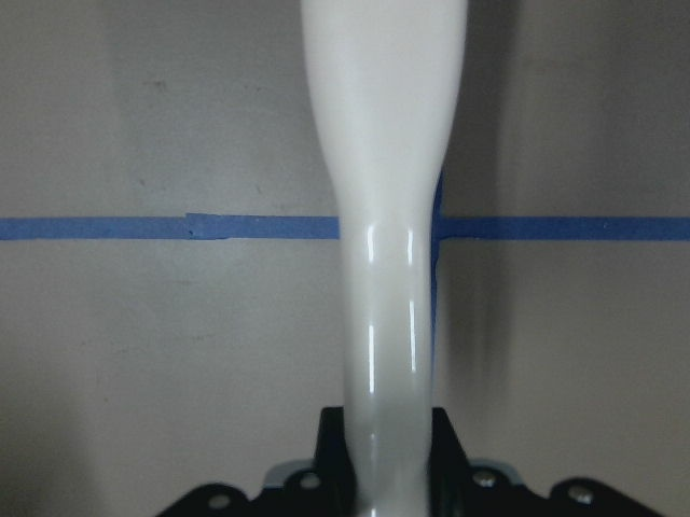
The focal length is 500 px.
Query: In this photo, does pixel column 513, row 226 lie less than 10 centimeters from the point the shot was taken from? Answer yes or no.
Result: No
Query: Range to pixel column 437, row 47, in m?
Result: Roughly 0.120 meters
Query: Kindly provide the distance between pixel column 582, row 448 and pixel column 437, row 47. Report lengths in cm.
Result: Roughly 20.5 centimeters
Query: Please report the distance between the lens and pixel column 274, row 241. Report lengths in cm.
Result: Roughly 21.4 centimeters
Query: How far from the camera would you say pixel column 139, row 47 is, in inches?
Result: Roughly 7.6 inches
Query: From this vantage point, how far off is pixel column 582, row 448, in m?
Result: Roughly 0.238 meters
